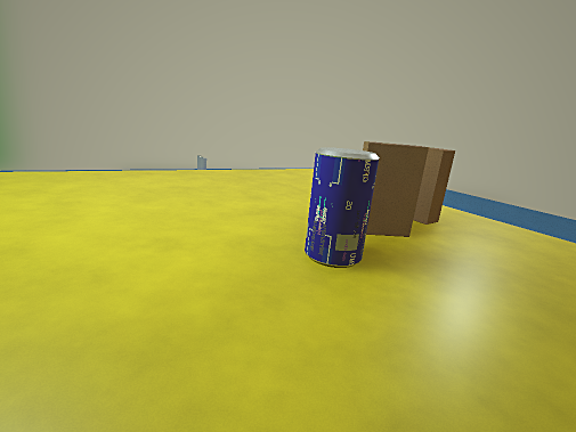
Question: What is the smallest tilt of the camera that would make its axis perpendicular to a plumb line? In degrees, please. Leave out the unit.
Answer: 17

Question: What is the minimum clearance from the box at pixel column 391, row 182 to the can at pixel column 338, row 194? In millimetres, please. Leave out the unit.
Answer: 62

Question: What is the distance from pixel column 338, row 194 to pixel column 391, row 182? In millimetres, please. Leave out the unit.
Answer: 151

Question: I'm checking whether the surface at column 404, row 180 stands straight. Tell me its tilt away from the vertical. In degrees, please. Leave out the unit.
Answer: 0

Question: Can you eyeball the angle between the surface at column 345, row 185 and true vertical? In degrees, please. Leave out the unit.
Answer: 0

